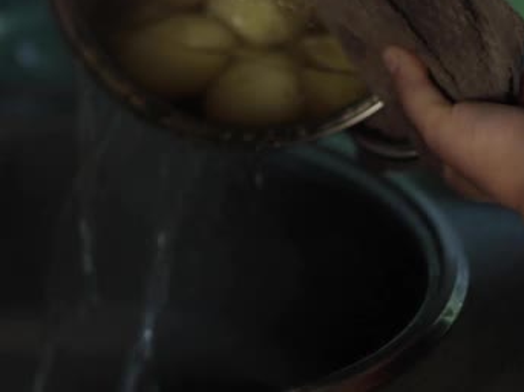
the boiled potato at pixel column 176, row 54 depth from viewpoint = 1.087 m
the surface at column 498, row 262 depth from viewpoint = 1.098 m
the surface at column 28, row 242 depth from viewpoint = 1.303 m
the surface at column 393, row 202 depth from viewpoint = 1.158 m
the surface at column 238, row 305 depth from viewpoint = 1.246 m
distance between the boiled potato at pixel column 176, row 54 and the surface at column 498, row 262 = 0.237 m
